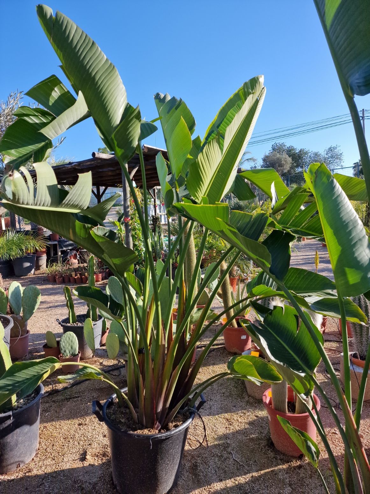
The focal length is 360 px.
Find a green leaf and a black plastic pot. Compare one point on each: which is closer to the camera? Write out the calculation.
Green leaf: pixel (86, 70), depth ≈ 138.1 cm
Black plastic pot: pixel (81, 337), depth ≈ 326.2 cm
Compare the depths: 138.1 < 326.2
Closer to the camera: green leaf
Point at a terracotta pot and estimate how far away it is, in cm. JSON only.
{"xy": [293, 420], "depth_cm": 199.5}
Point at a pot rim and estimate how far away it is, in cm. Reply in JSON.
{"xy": [142, 435], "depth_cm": 167.3}
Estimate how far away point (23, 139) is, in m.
1.512
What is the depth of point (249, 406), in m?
2.527
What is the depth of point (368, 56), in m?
1.135
